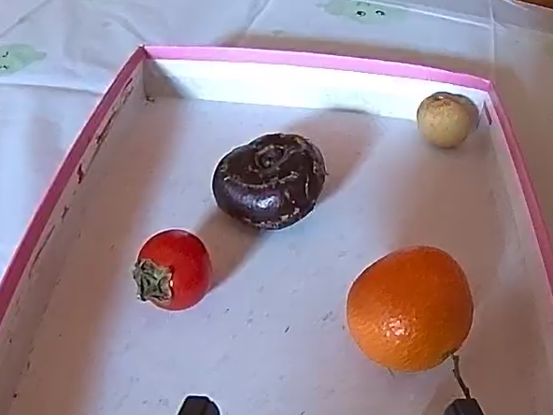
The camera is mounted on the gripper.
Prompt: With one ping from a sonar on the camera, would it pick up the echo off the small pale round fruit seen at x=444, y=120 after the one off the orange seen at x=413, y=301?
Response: yes

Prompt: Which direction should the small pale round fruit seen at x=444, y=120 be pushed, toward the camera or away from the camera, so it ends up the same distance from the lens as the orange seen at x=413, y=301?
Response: toward the camera

